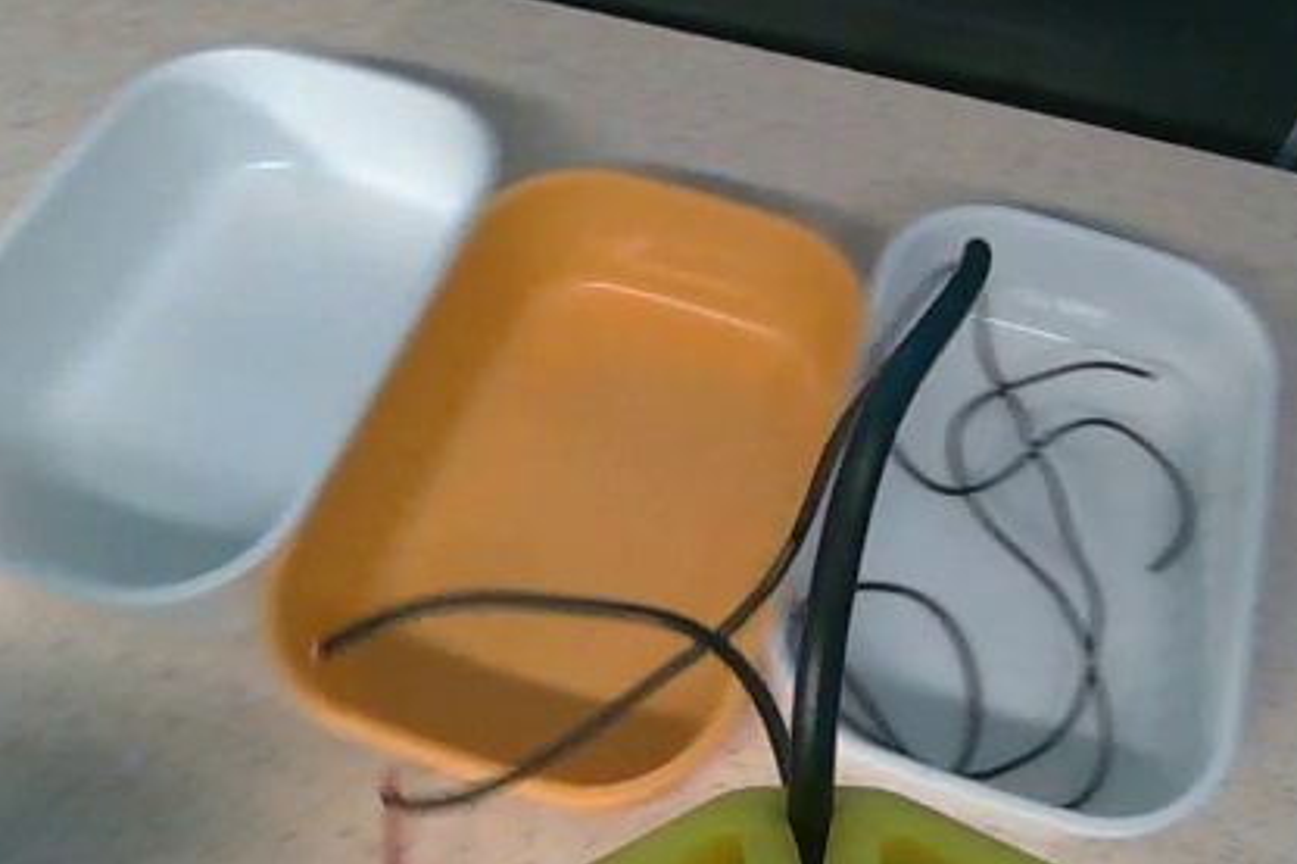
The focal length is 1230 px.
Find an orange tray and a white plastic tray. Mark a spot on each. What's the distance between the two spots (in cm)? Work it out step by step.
Orange tray: at (597, 422), depth ≈ 50.9 cm
White plastic tray: at (120, 410), depth ≈ 49.2 cm
Offset in the image plane ≈ 19.1 cm
Depth offset = 50.9 - 49.2 = 1.7 cm
Straight-line distance = √(offset in the image plane² + depth offset²) = √(19.1² + 1.7²) = 19.2 cm
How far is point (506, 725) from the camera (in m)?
0.439
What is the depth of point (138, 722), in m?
0.432
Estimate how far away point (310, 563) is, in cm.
41.7
